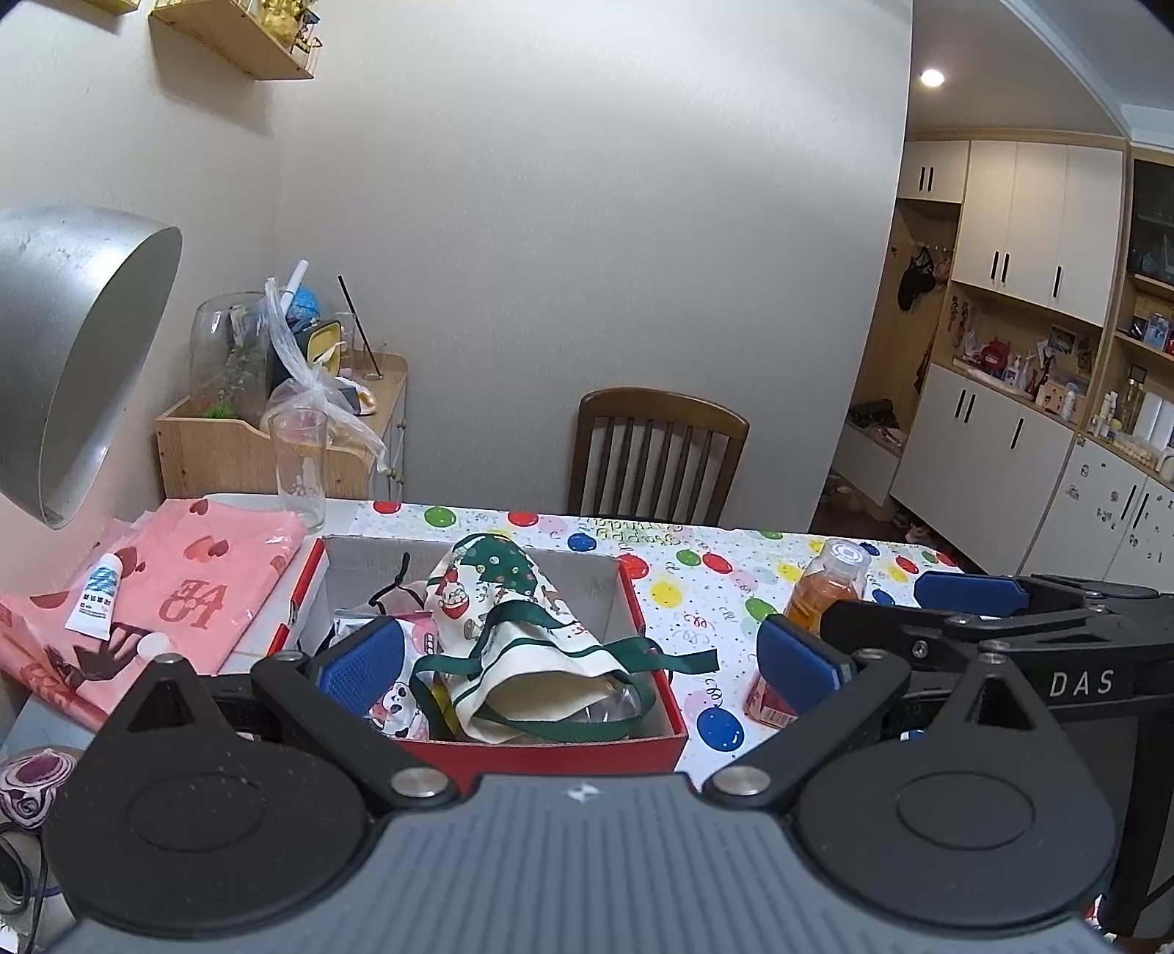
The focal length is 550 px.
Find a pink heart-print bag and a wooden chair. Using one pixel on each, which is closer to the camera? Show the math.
Pink heart-print bag: pixel (184, 588), depth: about 46.6 cm
Wooden chair: pixel (657, 452), depth: about 147.6 cm
Depths: 46.6 < 147.6
Closer to the camera: pink heart-print bag
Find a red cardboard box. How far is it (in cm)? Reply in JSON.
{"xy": [665, 727], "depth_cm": 34.6}
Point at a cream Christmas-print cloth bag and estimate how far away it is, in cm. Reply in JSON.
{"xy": [507, 624], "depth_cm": 36.0}
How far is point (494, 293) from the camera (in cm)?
122.8
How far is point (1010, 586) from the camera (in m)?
0.19
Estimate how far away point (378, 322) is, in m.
1.20
